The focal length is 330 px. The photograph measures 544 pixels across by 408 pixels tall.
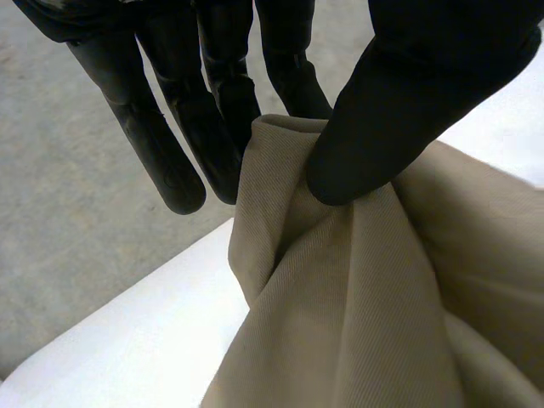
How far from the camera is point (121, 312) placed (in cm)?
53.1

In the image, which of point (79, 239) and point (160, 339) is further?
point (79, 239)

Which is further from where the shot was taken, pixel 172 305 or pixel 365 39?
pixel 365 39

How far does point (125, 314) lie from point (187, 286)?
0.120 metres

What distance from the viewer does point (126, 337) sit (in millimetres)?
447

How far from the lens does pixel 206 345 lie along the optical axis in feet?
1.118

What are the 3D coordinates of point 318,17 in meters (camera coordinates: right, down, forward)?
(0.090, -0.376, 0.657)

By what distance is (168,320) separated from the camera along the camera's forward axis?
1.409 feet

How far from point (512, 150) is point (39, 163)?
66.3cm

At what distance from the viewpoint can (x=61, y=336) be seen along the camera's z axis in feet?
1.906

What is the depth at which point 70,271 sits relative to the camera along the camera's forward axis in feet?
1.899

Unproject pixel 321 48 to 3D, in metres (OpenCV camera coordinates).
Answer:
(0.099, -0.322, 0.672)

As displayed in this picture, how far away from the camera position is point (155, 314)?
0.461m

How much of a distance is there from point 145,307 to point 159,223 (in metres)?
0.168

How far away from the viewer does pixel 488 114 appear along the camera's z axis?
18.38 inches

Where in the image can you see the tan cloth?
[357,314]

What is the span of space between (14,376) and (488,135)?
2.603 ft
